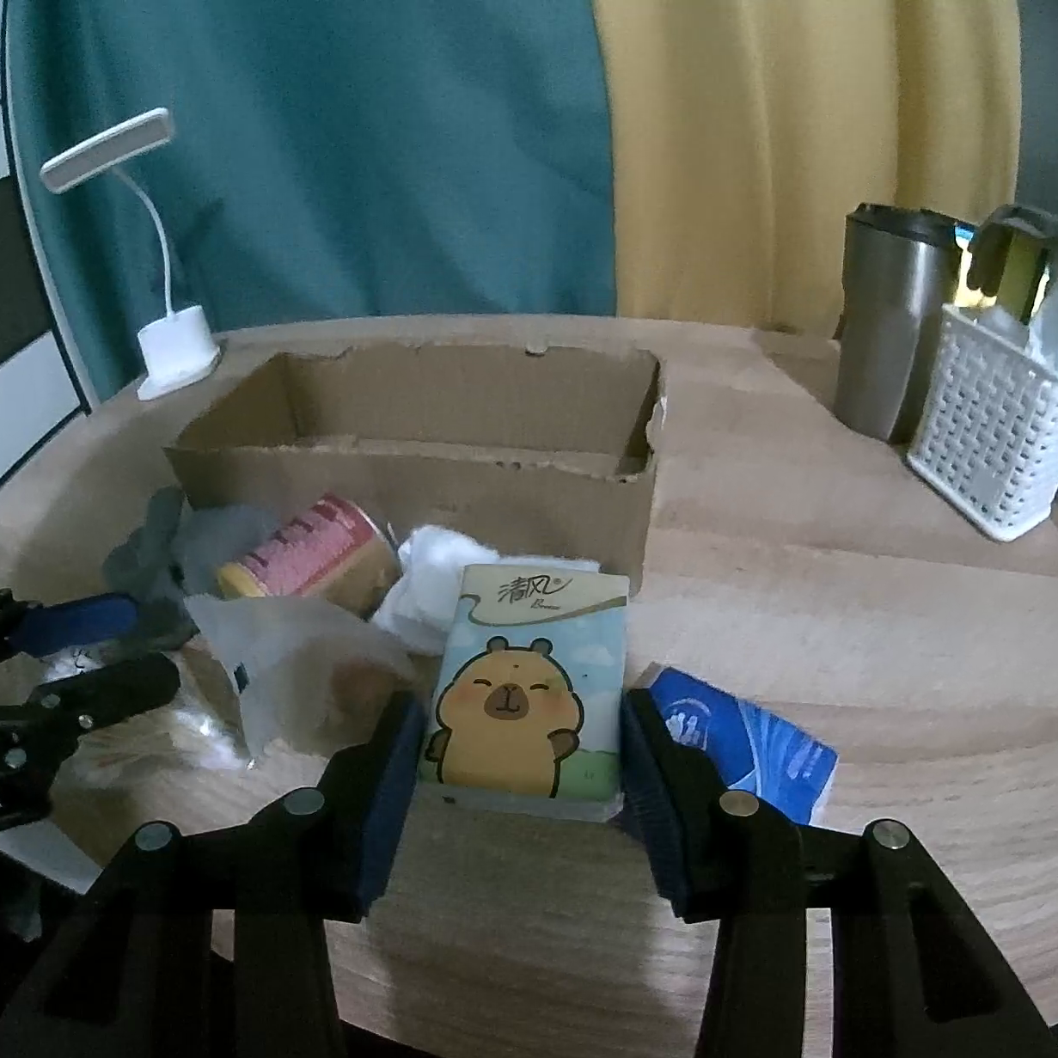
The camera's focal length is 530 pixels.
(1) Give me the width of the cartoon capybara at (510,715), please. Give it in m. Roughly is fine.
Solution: Just about 0.03 m.
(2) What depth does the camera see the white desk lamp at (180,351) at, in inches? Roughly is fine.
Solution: The white desk lamp at (180,351) sits about 19 in away.
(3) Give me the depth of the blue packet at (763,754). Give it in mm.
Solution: Looks like 153 mm.
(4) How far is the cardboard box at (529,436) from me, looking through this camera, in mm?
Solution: It's about 314 mm away.
